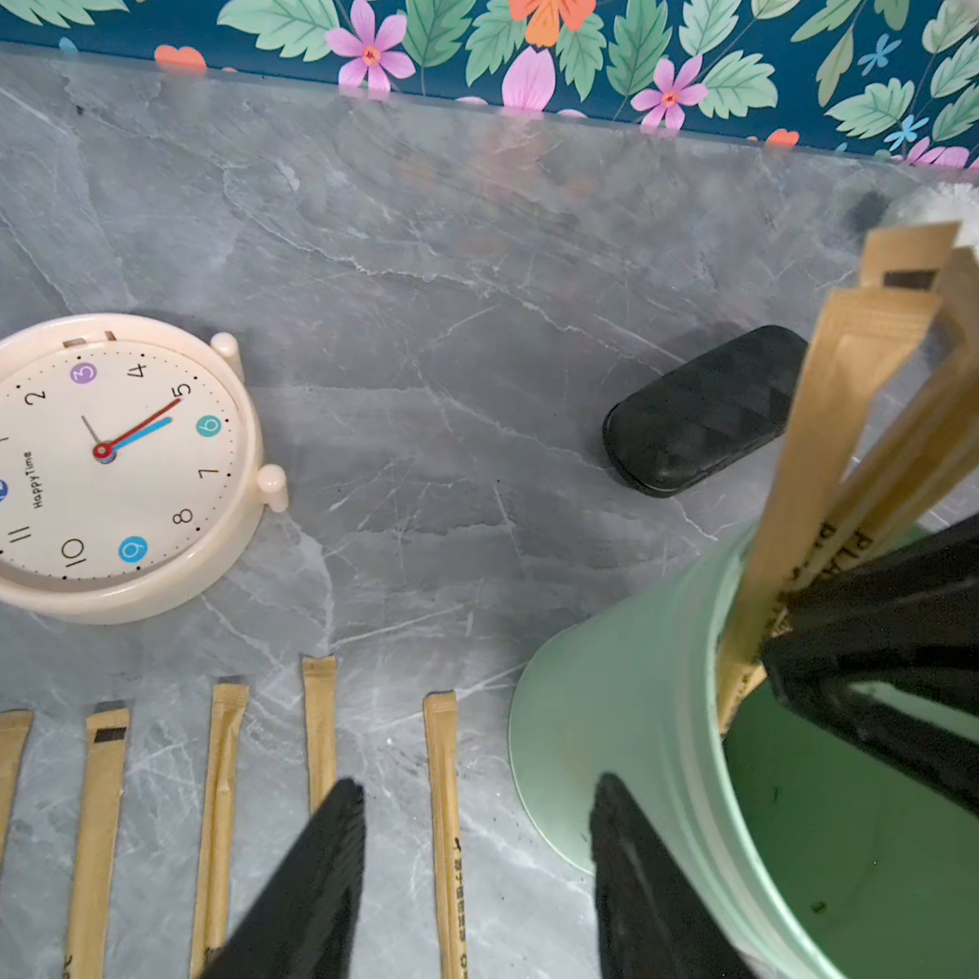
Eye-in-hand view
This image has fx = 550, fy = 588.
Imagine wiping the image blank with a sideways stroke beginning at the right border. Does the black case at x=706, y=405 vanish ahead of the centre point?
yes

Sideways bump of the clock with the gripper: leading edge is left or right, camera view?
left

